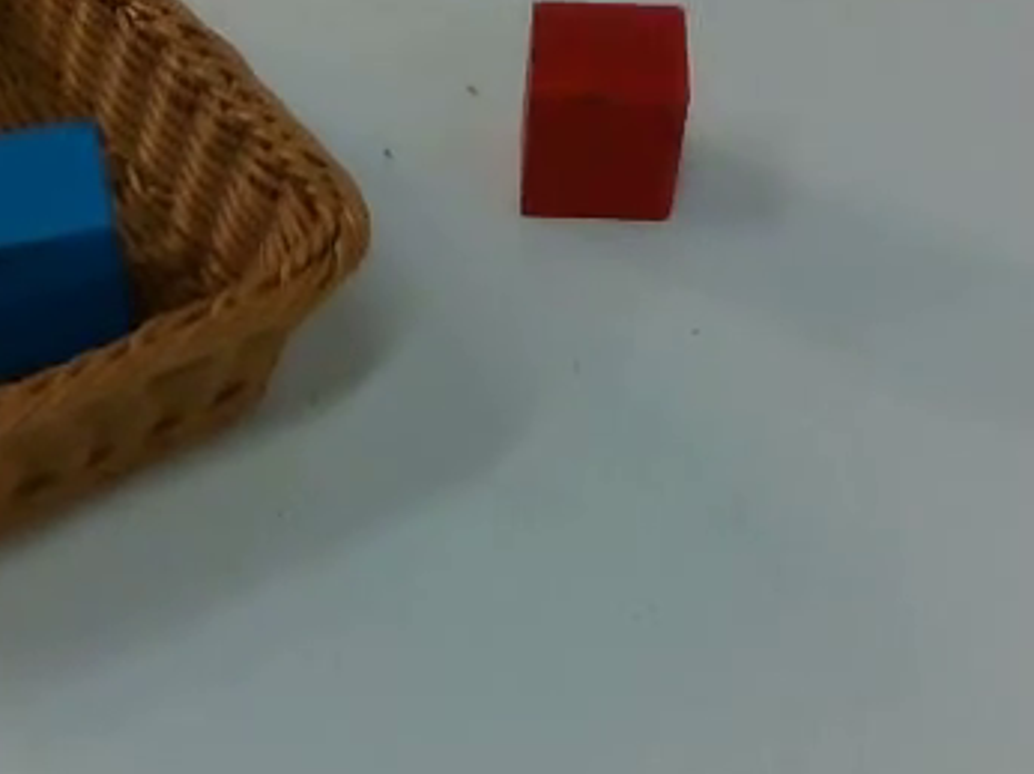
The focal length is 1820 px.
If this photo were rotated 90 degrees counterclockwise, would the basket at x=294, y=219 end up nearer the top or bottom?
bottom
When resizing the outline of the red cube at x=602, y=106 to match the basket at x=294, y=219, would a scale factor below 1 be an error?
yes
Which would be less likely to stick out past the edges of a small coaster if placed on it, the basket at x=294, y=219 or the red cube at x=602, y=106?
the red cube
